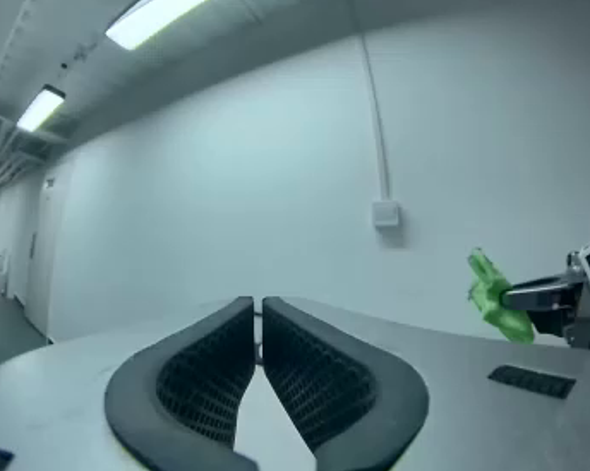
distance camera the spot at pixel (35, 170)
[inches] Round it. Looks like 108 inches.
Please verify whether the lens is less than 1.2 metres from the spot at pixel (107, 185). Nope.
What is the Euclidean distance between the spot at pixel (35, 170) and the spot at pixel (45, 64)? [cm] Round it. They're about 251 centimetres apart.
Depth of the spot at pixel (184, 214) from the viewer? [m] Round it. Its depth is about 1.29 metres.
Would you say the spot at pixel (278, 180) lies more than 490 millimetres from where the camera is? Yep.
